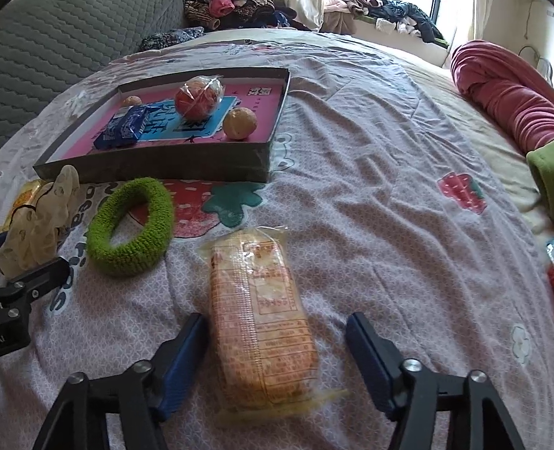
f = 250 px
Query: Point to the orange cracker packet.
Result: (261, 317)
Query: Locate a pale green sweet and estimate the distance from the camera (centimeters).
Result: Not found
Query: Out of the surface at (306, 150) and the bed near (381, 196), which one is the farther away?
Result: surface at (306, 150)
